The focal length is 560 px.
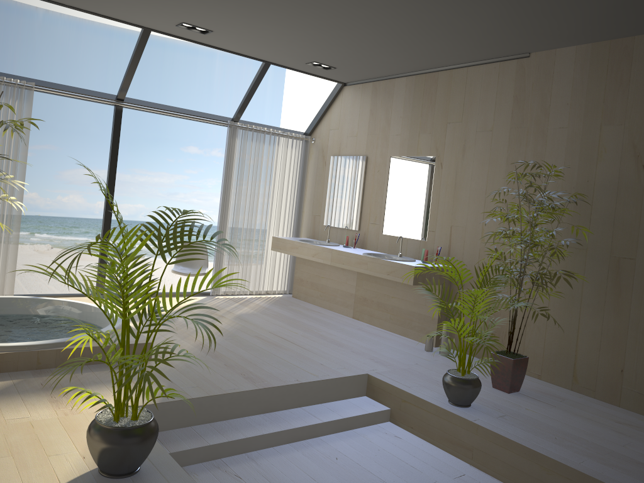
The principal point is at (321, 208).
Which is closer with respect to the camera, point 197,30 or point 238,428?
point 238,428

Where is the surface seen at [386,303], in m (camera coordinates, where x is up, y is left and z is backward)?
(-1.00, -0.68, -5.85)

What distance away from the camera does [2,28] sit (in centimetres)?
1403

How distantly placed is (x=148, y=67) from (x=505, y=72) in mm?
13073

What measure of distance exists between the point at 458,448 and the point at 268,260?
3926mm

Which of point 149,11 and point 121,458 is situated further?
point 149,11

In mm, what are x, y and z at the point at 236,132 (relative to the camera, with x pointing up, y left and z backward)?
(901, 1014, -6625)

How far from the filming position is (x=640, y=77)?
4.14 m

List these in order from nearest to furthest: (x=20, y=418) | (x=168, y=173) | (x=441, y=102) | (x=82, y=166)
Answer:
1. (x=20, y=418)
2. (x=441, y=102)
3. (x=82, y=166)
4. (x=168, y=173)

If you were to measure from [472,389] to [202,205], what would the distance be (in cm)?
1395

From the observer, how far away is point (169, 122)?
641 inches

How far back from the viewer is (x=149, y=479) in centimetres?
239

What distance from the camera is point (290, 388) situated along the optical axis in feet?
12.5

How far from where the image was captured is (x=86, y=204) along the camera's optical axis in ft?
50.6

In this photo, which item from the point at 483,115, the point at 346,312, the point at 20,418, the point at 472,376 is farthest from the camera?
the point at 346,312

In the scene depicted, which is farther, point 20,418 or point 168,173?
point 168,173

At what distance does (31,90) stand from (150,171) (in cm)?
1108

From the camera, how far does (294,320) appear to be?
5832 mm

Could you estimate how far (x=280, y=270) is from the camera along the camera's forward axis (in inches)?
283

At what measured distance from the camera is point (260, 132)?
6.82 m

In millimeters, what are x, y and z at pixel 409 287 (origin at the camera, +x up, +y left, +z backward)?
(-802, -883, -5604)

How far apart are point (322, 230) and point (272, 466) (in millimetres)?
4053

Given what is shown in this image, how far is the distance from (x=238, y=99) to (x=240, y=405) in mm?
14315
